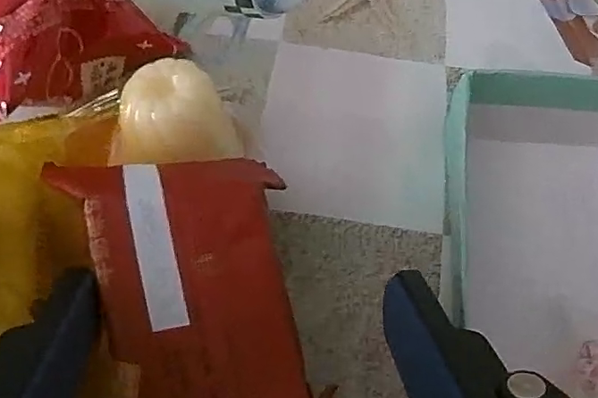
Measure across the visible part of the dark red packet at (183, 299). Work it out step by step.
Real span ≈ 3.9 cm
Opposite edges: (106, 319), (283, 275)
Span in the image = sqrt((283 - 106)^2 + (319 - 275)^2) = 182 px
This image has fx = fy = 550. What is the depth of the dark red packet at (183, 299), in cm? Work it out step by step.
Depth = focal length * real span / span in the image = 550 * 3.9 / 182 = 11.8 cm
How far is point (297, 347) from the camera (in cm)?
11.2
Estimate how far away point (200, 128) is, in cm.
14.5
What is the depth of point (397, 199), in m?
0.161
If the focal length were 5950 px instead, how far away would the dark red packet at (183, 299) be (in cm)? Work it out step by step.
Depth = focal length * real span / span in the image = 5950 * 3.9 / 182 = 127.5 cm
